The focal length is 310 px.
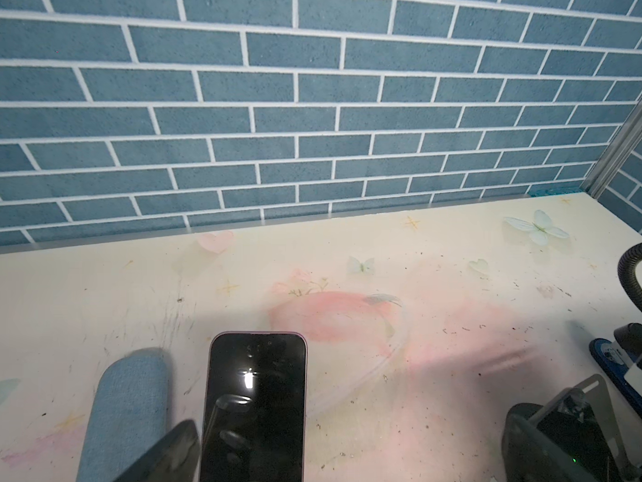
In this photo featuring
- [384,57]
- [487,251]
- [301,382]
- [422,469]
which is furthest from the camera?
[487,251]

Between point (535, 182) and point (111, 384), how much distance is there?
31.65 inches

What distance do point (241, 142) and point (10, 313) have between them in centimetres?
34.0

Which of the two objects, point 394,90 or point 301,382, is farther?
point 394,90

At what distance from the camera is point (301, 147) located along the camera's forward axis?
19.37 inches

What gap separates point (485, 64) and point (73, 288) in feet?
2.14

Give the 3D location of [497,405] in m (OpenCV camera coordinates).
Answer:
(0.202, 0.175, 0.325)

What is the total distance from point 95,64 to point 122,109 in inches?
1.91

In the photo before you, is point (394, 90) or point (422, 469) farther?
point (394, 90)

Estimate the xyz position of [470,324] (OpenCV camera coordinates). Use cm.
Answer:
(20.7, 10.8, 40.0)

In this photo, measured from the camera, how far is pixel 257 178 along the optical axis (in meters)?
0.51

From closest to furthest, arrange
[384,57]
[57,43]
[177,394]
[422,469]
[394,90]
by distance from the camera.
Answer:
1. [422,469]
2. [177,394]
3. [57,43]
4. [384,57]
5. [394,90]

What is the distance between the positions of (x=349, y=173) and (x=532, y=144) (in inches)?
14.95

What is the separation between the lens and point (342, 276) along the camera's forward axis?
1.490ft

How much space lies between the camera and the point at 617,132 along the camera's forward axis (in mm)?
605

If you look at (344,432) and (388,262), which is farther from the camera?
(388,262)

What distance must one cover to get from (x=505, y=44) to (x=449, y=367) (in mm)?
445

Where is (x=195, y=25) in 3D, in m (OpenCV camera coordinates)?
(-0.139, -0.227, 0.372)

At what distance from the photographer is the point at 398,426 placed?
310 mm

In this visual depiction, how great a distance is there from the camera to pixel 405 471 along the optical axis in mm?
282

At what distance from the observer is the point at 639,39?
482mm

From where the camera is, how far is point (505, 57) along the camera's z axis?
0.46 meters

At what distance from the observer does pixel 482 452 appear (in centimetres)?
29.3
